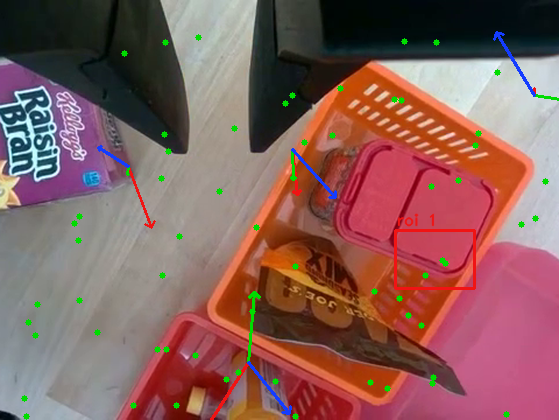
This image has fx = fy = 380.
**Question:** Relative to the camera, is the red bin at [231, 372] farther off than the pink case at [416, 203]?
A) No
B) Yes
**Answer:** B

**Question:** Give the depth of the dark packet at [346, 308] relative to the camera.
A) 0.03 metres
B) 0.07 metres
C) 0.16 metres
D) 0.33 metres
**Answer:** C

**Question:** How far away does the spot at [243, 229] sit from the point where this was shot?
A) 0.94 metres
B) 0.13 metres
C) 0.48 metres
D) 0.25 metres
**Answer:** D

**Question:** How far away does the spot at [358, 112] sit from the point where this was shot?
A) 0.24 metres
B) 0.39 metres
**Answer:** A

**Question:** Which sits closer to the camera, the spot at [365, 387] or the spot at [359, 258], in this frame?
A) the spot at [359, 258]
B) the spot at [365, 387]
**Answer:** B

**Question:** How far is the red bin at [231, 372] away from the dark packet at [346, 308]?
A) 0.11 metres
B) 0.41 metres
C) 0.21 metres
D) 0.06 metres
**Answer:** A

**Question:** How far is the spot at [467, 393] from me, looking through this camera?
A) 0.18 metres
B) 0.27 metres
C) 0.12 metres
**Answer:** B

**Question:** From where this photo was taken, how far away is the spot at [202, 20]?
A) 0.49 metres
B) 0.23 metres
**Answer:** B

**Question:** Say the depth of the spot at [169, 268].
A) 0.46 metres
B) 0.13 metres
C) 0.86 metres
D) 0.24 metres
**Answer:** D

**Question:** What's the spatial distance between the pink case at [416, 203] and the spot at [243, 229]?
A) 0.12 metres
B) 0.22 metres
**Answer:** A

